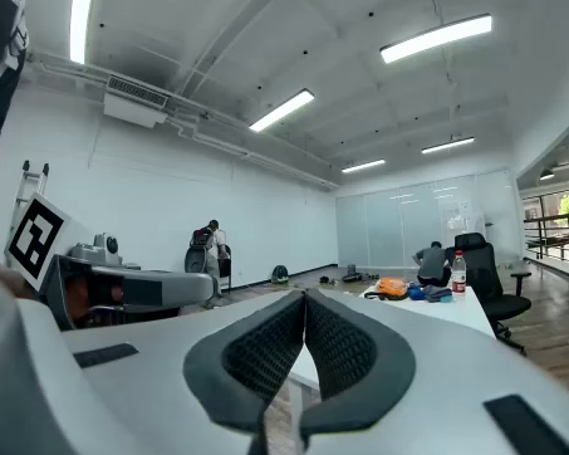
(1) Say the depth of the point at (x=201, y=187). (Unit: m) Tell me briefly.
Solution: I'd estimate 3.69 meters.
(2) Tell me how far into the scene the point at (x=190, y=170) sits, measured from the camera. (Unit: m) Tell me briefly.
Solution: Close to 3.52 meters.
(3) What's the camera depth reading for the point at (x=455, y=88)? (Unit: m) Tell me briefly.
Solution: That's 2.34 meters.
